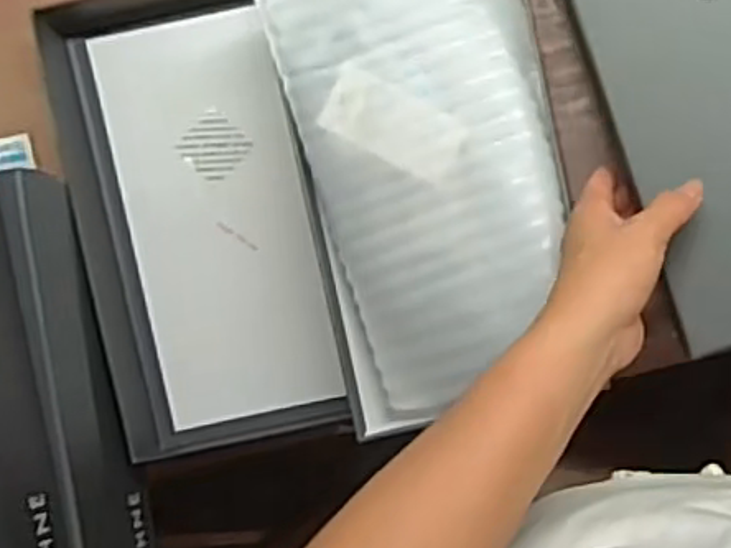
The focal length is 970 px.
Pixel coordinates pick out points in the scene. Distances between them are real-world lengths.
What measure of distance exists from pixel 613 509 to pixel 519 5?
303 millimetres

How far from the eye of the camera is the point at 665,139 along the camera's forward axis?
0.553m

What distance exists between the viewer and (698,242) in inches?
21.58

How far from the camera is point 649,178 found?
55.5cm

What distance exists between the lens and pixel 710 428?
118.3 centimetres

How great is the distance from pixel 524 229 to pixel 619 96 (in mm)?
98

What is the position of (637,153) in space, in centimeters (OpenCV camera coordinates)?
(16.3, -7.2, 55.8)

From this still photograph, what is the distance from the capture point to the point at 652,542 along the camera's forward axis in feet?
1.458

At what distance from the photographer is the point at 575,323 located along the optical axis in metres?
0.459

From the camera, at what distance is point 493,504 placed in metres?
0.440

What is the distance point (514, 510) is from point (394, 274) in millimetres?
202

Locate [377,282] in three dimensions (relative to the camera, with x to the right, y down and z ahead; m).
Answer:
(0.013, 0.006, 0.620)

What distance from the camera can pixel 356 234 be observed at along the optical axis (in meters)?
0.614

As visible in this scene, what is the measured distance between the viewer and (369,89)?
1.960 ft

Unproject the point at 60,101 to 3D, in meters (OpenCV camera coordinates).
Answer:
(-0.189, -0.113, 0.725)
